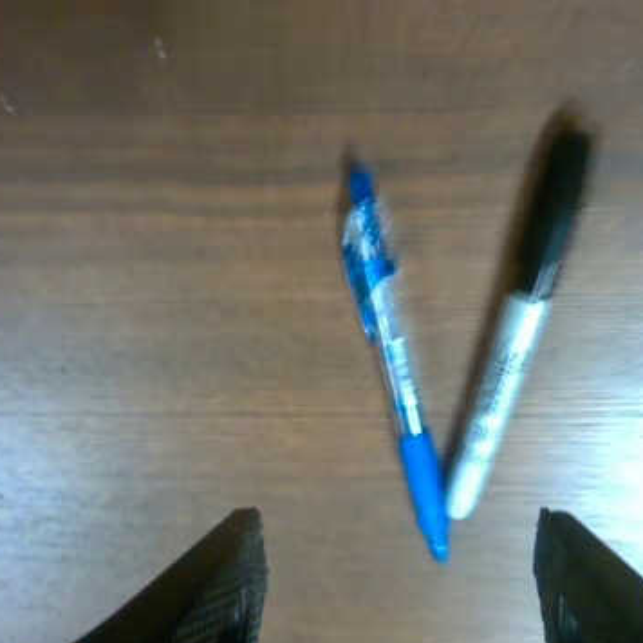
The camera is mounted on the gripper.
Tell me how wide the marker located at column 555, row 201 is. (in cm)
1.4 cm
How long is the marker located at column 555, row 201 physically?
[A] 28.4 cm [B] 13.6 cm
B
